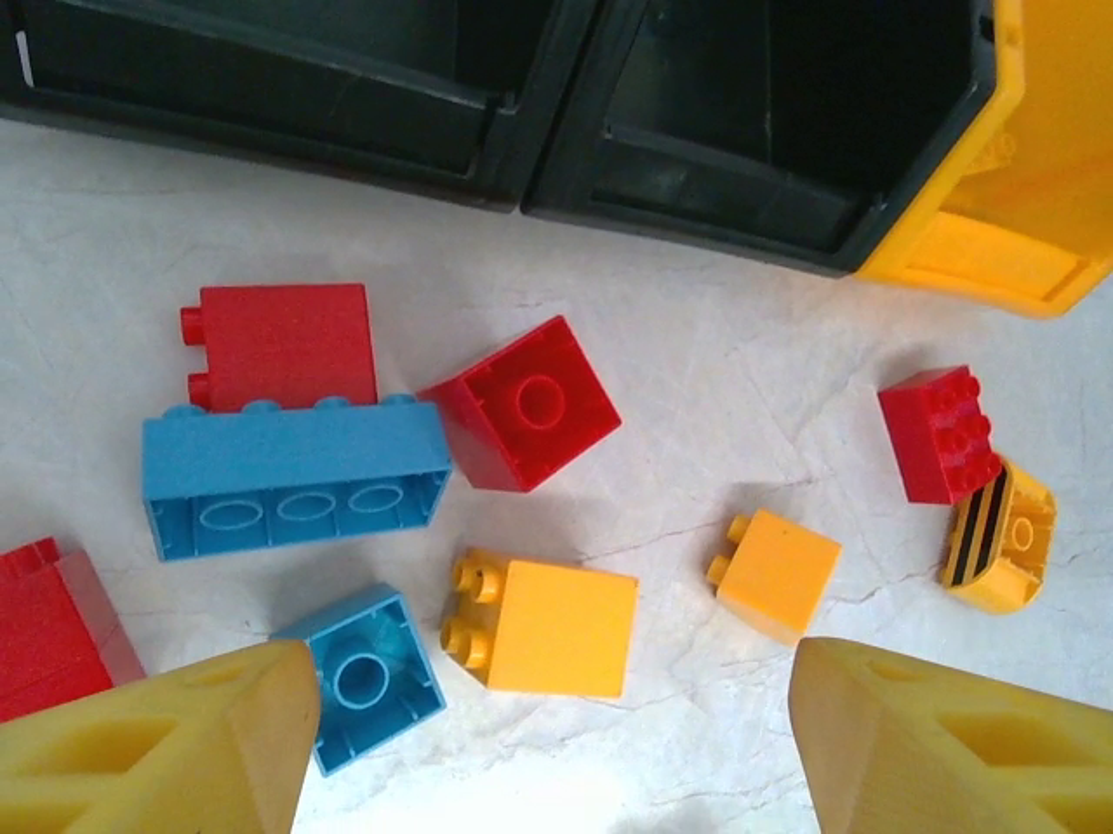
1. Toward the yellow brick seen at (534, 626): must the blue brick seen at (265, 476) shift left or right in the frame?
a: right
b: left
a
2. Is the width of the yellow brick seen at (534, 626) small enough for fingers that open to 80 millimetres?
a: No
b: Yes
b
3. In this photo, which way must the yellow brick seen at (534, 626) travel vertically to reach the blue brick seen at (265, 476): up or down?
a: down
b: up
b
